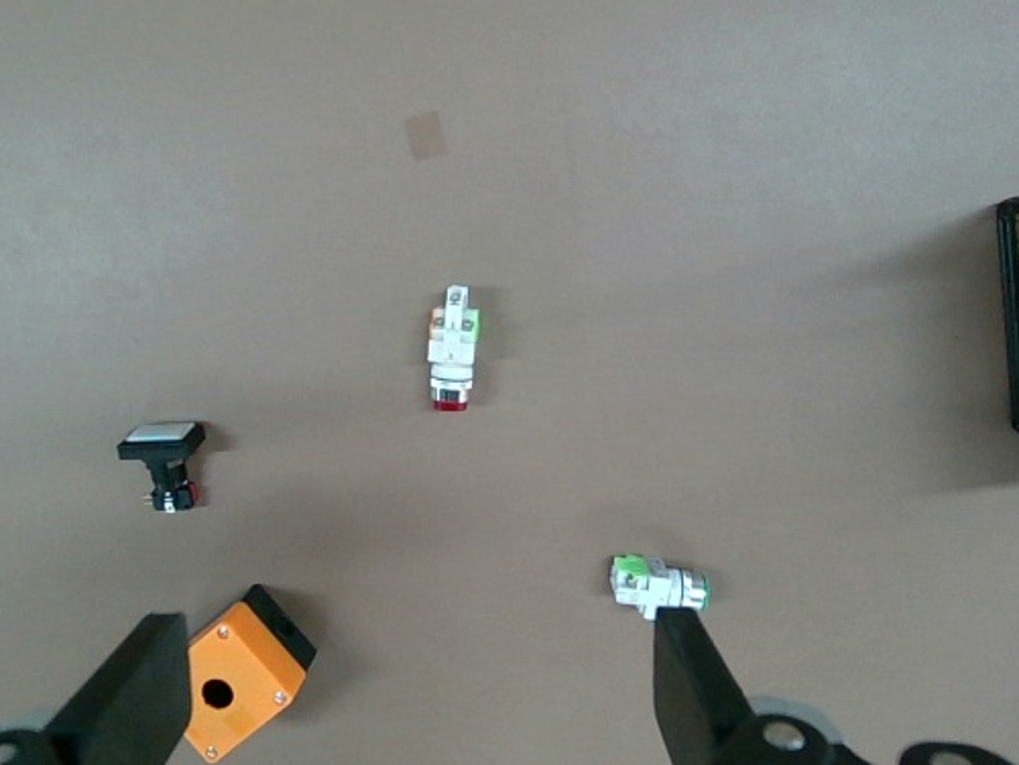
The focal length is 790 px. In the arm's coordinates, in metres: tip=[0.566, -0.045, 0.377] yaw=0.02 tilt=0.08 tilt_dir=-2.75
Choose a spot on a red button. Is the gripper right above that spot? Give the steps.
Red button: pixel (452, 352)
Spot straight below the gripper: (505, 354)
Gap right in the picture ≈ -0.033 m
Gap up in the picture ≈ 0.006 m
Picture right, in the arm's axes = (cos(yaw), sin(yaw)) = (cos(0.02), sin(0.02)) = (1.000, 0.020)
Picture up, in the arm's axes = (-sin(yaw), cos(yaw)) = (-0.020, 1.000)
Move = gap right × picture right + gap up × picture up = -0.033 × (1.000, 0.020) + 0.006 × (-0.020, 1.000) = (-0.033, 0.005) m
Target = tip + move = (0.566, -0.045) + (-0.033, 0.005) = (0.533, -0.040) m
Distance to move = √((-0.033)² + 0.005²) = 0.033 m
Lined up (within 0.02 m)? 0.033 ≥ 0.02, so no
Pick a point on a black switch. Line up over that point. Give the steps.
Black switch: pixel (161, 454)
Spot straight below the gripper: (505, 354)
Gap right in the picture ≈ -0.233 m
Gap up in the picture ≈ -0.063 m
Picture right, in the arm's axes = (cos(yaw), sin(yaw)) = (cos(0.02), sin(0.02)) = (1.000, 0.020)
Picture up, in the arm's axes = (-sin(yaw), cos(yaw)) = (-0.020, 1.000)
Move = gap right × picture right + gap up × picture up = -0.233 × (1.000, 0.020) + (-0.063) × (-0.020, 1.000) = (-0.232, -0.068) m
Target = tip + move = (0.566, -0.045) + (-0.232, -0.068) = (0.334, -0.113) m
Distance to move = √((-0.232)² + (-0.068)²) = 0.242 m
Lined up before moving (within 0.02 m)? 0.242 ≥ 0.02, so no
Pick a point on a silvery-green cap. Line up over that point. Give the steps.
Silvery-green cap: pixel (657, 589)
Spot straight below the gripper: (505, 354)
Gap right in the picture ≈ 0.101 m
Gap up in the picture ≈ -0.152 m
Picture right, in the arm's axes = (cos(yaw), sin(yaw)) = (cos(0.02), sin(0.02)) = (1.000, 0.020)
Picture up, in the arm's axes = (-sin(yaw), cos(yaw)) = (-0.020, 1.000)
Move = gap right × picture right + gap up × picture up = 0.101 × (1.000, 0.020) + (-0.152) × (-0.020, 1.000) = (0.104, -0.150) m
Target = tip + move = (0.566, -0.045) + (0.104, -0.150) = (0.670, -0.195) m
Distance to move = √(0.104² + (-0.150)²) = 0.183 m
Lined up before moving (within 0.02 m)? 0.183 ≥ 0.02, so no
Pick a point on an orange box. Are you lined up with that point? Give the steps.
Orange box: pixel (236, 676)
Spot straight below the gripper: (505, 354)
Gap right in the picture ≈ -0.175 m
Gap up in the picture ≈ -0.203 m
Picture right, in the arm's axes = (cos(yaw), sin(yaw)) = (cos(0.02), sin(0.02)) = (1.000, 0.020)
Picture up, in the arm's axes = (-sin(yaw), cos(yaw)) = (-0.020, 1.000)
Move = gap right × picture right + gap up × picture up = -0.175 × (1.000, 0.020) + (-0.203) × (-0.020, 1.000) = (-0.171, -0.207) m
Target = tip + move = (0.566, -0.045) + (-0.171, -0.207) = (0.395, -0.252) m
Distance to move = √((-0.171)² + (-0.207)²) = 0.268 m
Lined up (within 0.02 m)? 0.268 ≥ 0.02, so no
